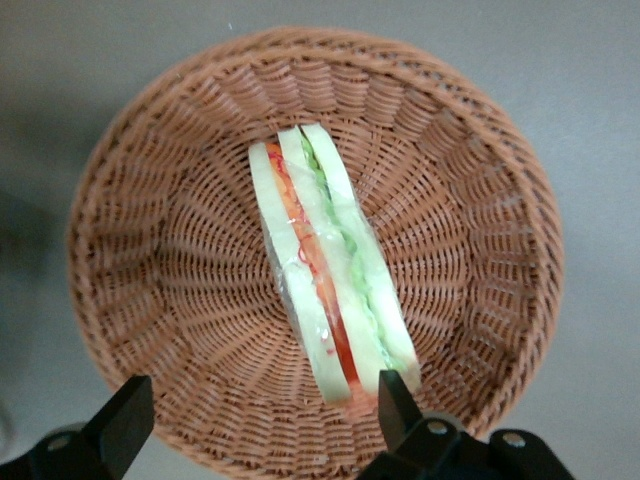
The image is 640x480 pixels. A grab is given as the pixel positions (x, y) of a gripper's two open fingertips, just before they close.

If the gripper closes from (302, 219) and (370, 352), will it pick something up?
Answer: No

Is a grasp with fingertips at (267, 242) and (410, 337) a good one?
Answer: No

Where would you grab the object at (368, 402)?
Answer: [[268, 317], [413, 260]]

